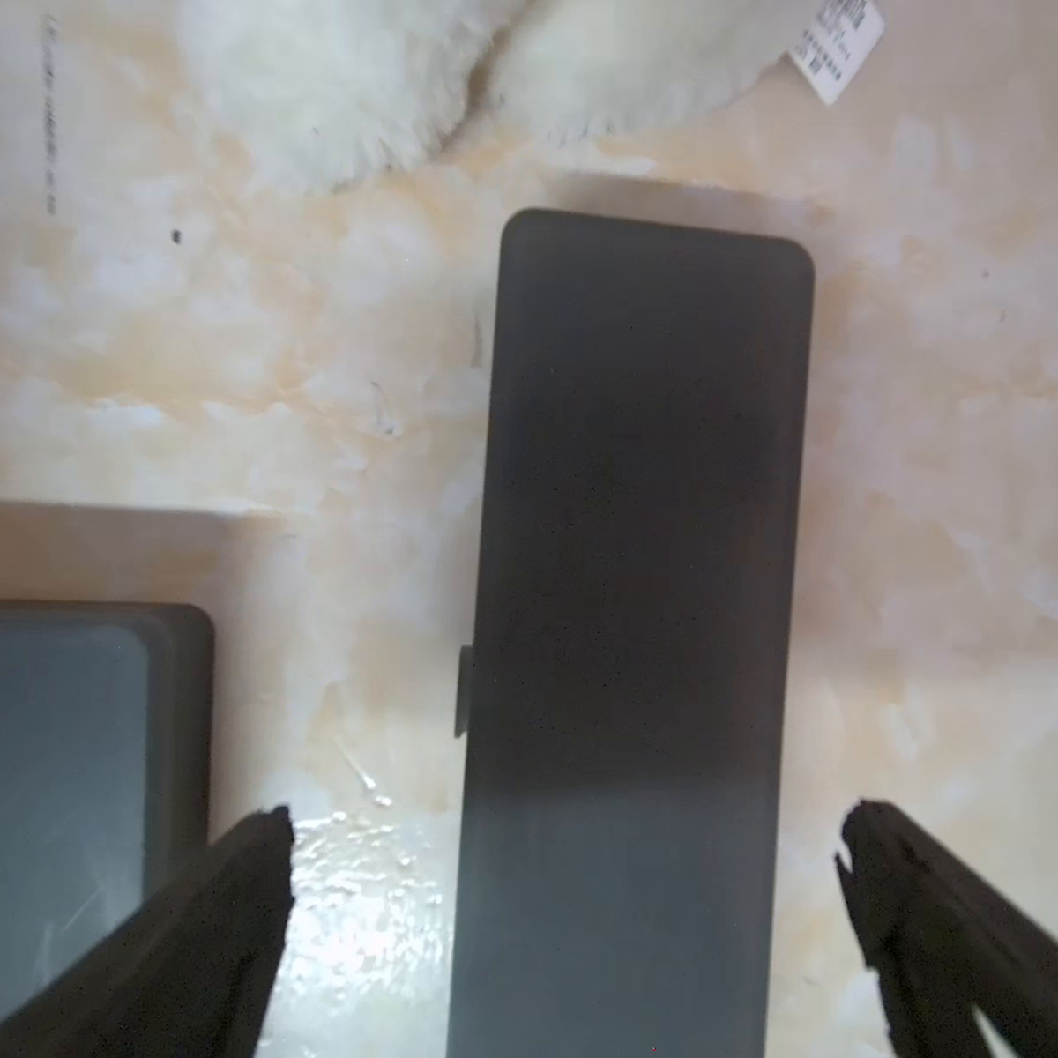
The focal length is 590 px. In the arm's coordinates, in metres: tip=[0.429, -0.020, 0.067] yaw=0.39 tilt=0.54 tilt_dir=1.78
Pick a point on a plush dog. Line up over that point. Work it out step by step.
Plush dog: pixel (337, 82)
Going straight down, the gripper lands at: (552, 794)
Offset right in the image ≈ -0.044 m
Offset up in the image ≈ 0.132 m
Image right, in the arm's axes = (cos(yaw), sin(yaw)) = (cos(0.39), sin(0.39)) = (0.925, 0.380)
Image up, in the arm's axes = (-sin(yaw), cos(yaw)) = (-0.380, 0.925)
Move = offset right * image right + offset up * image up = -0.044 * (0.925, 0.380) + 0.132 * (-0.380, 0.925) = (-0.091, 0.105) m
Goal = tip + move = (0.429, -0.020) + (-0.091, 0.105) = (0.338, 0.085) m
Length of the move = sqrt((-0.091)^2 + 0.105^2) = 0.139 m
Lined up before the move (within 0.02 m)? 0.139 >= 0.02, so no
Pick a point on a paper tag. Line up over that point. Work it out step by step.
Paper tag: pixel (824, 68)
Going straight down, the gripper lands at: (552, 794)
Offset right in the image ≈ 0.070 m
Offset up in the image ≈ 0.163 m
Image right, in the arm's axes = (cos(yaw), sin(yaw)) = (cos(0.39), sin(0.39)) = (0.925, 0.380)
Image up, in the arm's axes = (-sin(yaw), cos(yaw)) = (-0.380, 0.925)
Move = offset right * image right + offset up * image up = 0.070 * (0.925, 0.380) + 0.163 * (-0.380, 0.925) = (0.003, 0.177) m
Goal = tip + move = (0.429, -0.020) + (0.003, 0.177) = (0.432, 0.157) m
Length of the move = sqrt(0.003^2 + 0.177^2) = 0.177 m
Lined up before the move (within 0.02 m)? 0.177 >= 0.02, so no
